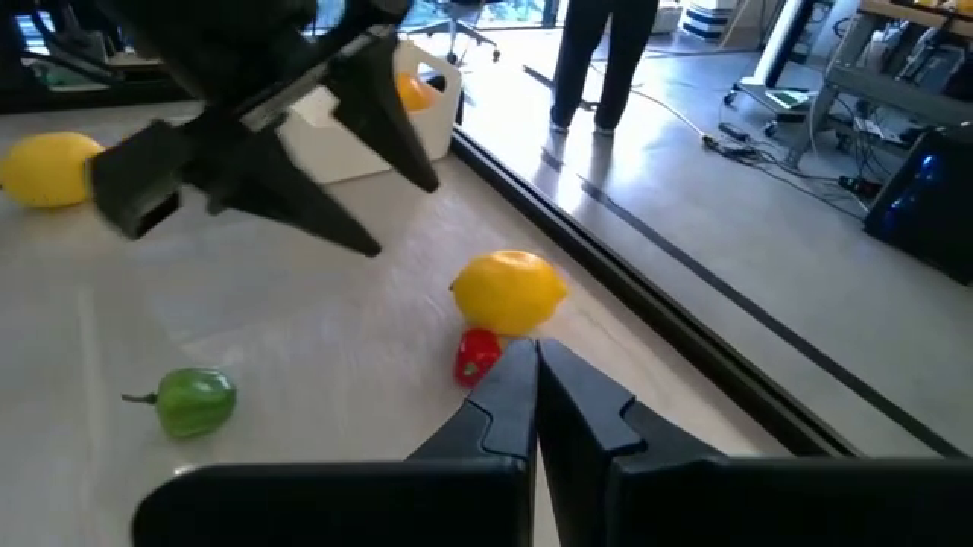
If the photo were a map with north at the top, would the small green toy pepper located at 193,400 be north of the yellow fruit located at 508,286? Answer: no
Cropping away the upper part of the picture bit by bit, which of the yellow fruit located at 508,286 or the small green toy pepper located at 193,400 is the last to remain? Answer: the small green toy pepper
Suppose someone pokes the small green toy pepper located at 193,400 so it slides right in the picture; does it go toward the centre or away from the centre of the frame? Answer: toward the centre
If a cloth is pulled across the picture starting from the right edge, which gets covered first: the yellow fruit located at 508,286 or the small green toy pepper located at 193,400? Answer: the yellow fruit
